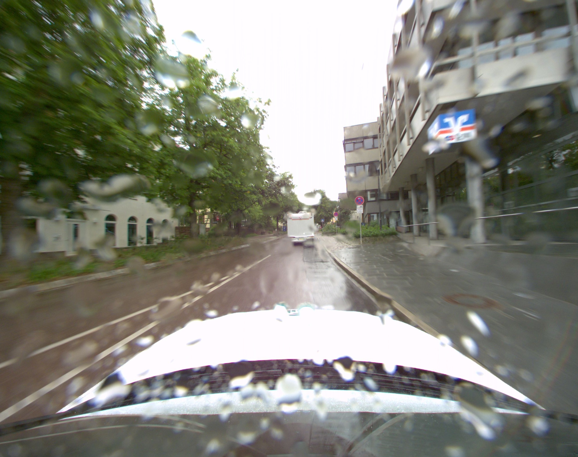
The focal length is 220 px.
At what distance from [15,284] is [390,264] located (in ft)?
35.1

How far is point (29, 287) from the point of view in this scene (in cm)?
576

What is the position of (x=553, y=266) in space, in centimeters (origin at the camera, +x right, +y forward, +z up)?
(484, 402, -73)

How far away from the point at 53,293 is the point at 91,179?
6.52 metres

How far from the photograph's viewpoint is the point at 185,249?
39.0 ft

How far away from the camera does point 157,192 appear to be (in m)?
9.53

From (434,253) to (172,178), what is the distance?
1340 cm

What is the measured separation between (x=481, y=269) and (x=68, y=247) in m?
20.1

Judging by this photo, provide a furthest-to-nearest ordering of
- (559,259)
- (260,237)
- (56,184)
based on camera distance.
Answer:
(260,237) → (56,184) → (559,259)

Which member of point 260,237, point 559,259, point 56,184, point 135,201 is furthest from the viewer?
point 260,237

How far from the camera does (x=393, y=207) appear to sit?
89.3ft

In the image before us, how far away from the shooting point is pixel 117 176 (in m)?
8.93

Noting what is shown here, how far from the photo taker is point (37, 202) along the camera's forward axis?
8.36 m

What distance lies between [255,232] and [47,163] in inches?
1421

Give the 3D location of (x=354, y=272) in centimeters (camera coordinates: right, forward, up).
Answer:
(188, 661, -136)

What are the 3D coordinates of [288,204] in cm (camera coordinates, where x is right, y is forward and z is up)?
(-91, 4311, 453)

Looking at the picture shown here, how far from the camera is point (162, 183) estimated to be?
14169 mm

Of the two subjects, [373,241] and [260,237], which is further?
[260,237]

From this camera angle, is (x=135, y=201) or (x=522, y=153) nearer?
(x=522, y=153)

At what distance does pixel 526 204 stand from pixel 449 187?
24.1ft

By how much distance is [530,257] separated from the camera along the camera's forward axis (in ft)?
14.9

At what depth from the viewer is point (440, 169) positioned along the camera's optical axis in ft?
53.5

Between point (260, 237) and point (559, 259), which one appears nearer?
point (559, 259)
